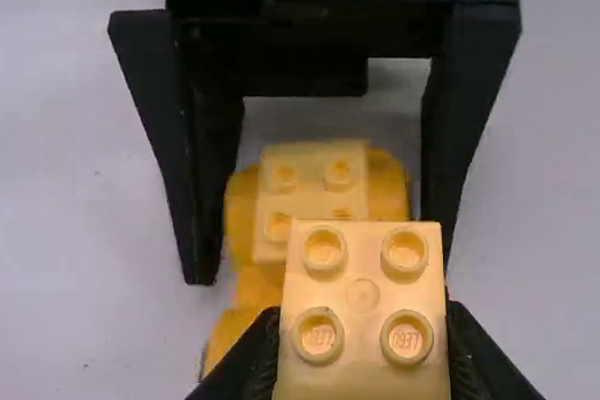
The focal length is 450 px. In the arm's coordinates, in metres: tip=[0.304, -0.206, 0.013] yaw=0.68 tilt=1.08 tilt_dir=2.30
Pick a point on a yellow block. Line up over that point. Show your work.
Yellow block: at (363, 397)
Spot straight below the gripper: (363, 329)
Gap right in the image ≈ 0.001 m
Gap up in the image ≈ -0.015 m
Image right, in the arm's axes = (cos(yaw), sin(yaw)) = (cos(0.68), sin(0.68)) = (0.778, 0.629)
Image up, in the arm's axes = (-sin(yaw), cos(yaw)) = (-0.629, 0.778)
Move = gap right × image right + gap up × image up = 0.001 × (0.778, 0.629) + (-0.015) × (-0.629, 0.778) = (0.010, -0.011) m
Target = tip + move = (0.304, -0.206) + (0.010, -0.011) = (0.314, -0.217) m
Length of the move = √(0.010² + (-0.011)²) = 0.015 m
Lined up already (within 0.02 m)? 0.015 < 0.02, so yes
